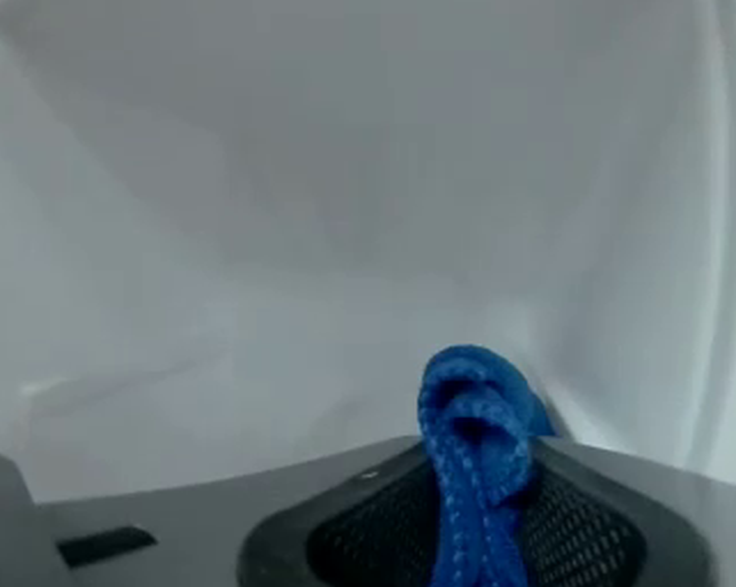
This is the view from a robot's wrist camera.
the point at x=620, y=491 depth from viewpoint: 2 inches
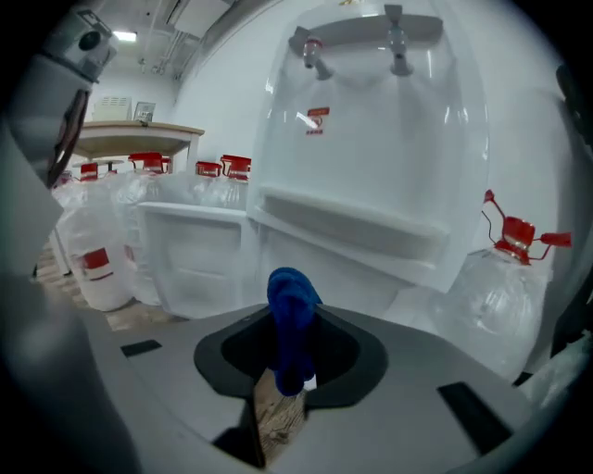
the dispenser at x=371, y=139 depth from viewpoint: 5 inches
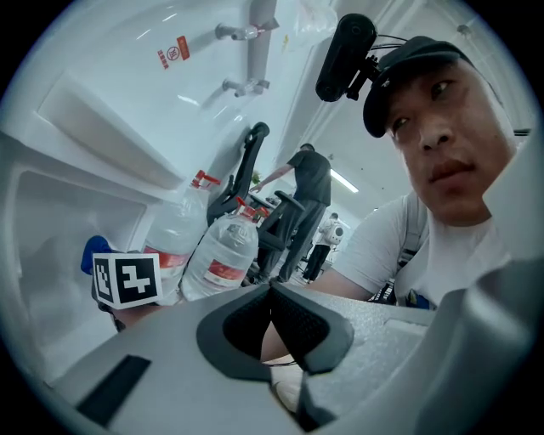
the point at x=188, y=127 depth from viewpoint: 7 inches
